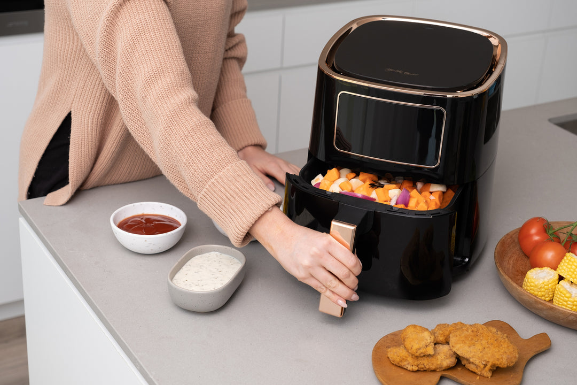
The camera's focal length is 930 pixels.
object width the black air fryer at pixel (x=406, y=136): 0.26 m
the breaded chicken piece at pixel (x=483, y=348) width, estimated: 0.06 m
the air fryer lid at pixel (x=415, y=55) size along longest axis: 0.22 m
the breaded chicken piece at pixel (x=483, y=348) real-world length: 0.09 m
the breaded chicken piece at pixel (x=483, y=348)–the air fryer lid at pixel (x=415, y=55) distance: 0.43 m
